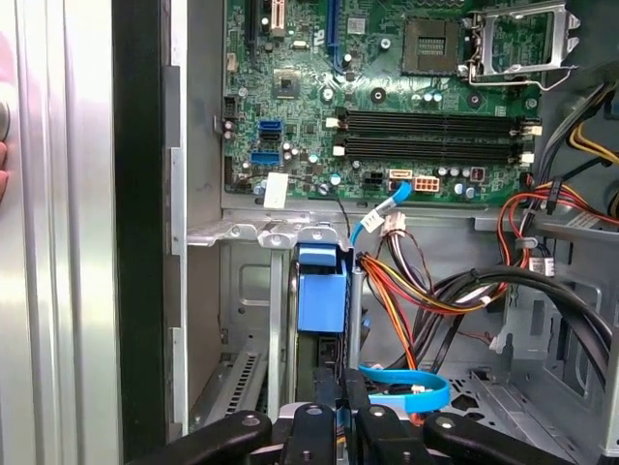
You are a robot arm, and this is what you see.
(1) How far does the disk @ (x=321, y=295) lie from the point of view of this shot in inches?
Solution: approx. 6.8 in
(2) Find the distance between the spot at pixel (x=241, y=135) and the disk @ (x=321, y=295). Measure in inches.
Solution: approx. 6.9 in
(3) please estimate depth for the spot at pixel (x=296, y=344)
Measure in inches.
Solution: approx. 7.1 in
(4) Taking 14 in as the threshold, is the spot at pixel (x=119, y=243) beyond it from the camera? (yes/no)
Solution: no
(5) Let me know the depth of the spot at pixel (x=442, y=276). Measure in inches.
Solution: approx. 12.7 in
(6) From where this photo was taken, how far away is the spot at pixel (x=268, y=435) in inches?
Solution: approx. 4.1 in
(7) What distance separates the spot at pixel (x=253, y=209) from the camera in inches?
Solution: approx. 12.4 in
